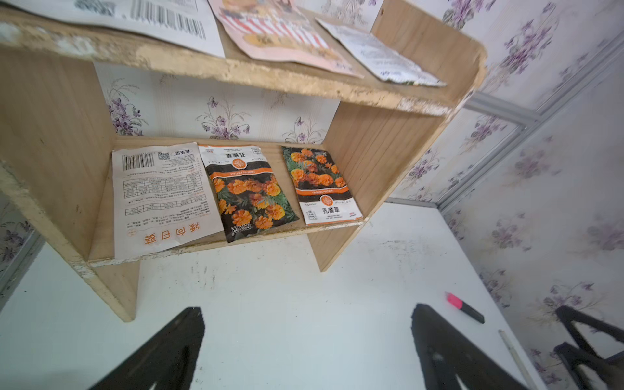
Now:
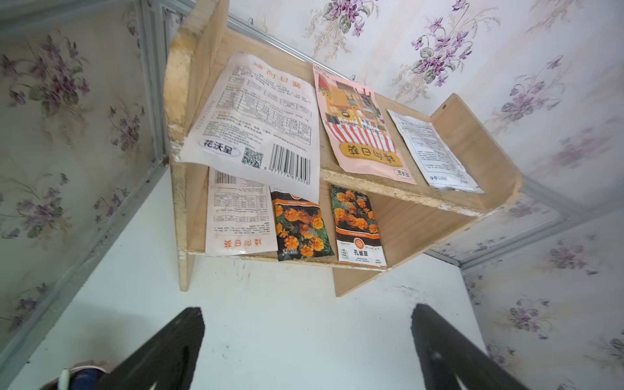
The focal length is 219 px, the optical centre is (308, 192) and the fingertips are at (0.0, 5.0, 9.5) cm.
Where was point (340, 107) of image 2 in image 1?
[244, 6]
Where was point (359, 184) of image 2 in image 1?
[281, 79]
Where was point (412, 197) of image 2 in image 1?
[362, 94]
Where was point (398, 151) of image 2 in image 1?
[333, 50]
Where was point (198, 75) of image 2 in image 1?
out of view
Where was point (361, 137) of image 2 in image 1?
[277, 31]
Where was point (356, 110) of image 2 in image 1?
[268, 9]
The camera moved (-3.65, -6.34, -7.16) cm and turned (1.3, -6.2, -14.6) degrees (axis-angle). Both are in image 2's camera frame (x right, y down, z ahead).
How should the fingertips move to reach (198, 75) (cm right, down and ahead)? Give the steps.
Same point in image 1: out of view, so can't triangulate
Estimated depth ~ 17.0 cm
Right of the camera ~ -8.5 cm
Down from the camera ~ -8.5 cm
Offset = (right, down, depth) - fingertips = (-8.5, -8.5, 17.0) - (0.0, 5.0, 9.5) = (-8.5, -13.5, 7.5) cm
Between the fingers? no
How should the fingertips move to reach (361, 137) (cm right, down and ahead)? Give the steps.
Same point in image 1: (277, 31)
Lens distortion: small
With the camera's turn undone = (277, 31) rotated by (-1.3, 6.2, 14.6) degrees = (341, 39)
Disparity in y = 39 - 137 = -98 px
Pixels from centre = 39 - 192 = -153 px
Depth = (focal length * move down - pixels from centre * move ahead) / disparity = (219 * (-6.34) - (-153) * (-7.16)) / (-98) = (-1388.46 - 1095.48) / (-98) = -2483.94 / (-98) = 25.3 cm
Right of the camera ~ 6.2 cm
Down from the camera ~ -5.9 cm
Offset = (right, down, depth) - fingertips = (6.2, -5.9, 25.3) - (0.0, 5.0, 9.5) = (6.2, -10.9, 15.8) cm
Between the fingers? no
